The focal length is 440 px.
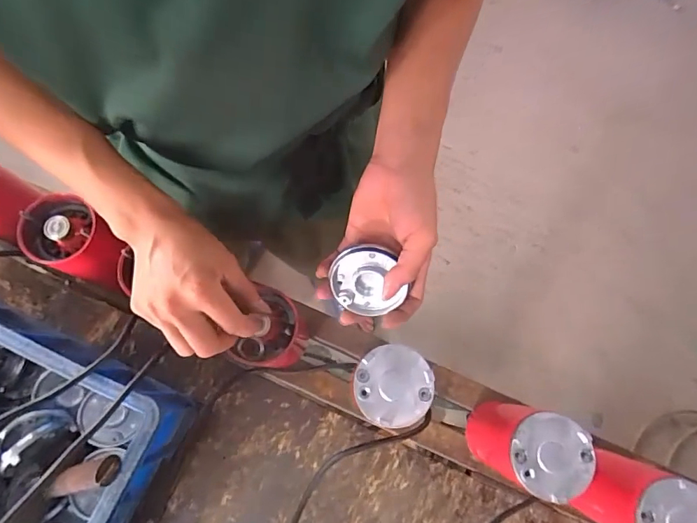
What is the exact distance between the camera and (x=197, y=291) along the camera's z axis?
1.181ft

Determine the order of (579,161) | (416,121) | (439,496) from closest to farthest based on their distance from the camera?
(416,121) → (439,496) → (579,161)

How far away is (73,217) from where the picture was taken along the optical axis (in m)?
0.49

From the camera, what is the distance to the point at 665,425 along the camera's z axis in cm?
138.3

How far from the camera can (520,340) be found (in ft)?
4.60

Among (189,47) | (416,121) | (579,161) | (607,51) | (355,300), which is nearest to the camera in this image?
(189,47)

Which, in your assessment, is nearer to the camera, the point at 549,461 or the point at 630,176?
the point at 549,461

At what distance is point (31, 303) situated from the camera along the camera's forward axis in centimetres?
60.1

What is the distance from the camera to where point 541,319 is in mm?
1419

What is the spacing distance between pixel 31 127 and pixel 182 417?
1.203ft

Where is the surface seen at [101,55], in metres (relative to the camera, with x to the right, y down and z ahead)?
(-0.168, -0.140, 0.302)

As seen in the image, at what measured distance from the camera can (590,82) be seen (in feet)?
5.96

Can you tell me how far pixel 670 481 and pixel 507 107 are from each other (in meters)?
1.65

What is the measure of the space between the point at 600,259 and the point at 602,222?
139 mm

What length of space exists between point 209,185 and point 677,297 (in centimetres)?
159.9

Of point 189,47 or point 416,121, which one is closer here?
point 189,47

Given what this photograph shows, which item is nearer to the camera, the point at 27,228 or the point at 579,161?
the point at 27,228

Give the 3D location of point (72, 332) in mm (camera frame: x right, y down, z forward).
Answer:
(-366, 94, 588)

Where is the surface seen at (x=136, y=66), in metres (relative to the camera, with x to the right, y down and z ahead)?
(-0.148, -0.137, 0.311)

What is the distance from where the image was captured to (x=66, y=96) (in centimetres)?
34.5

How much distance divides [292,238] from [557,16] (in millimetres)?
1904

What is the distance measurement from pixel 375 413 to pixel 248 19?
334mm

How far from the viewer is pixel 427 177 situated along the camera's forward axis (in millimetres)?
379
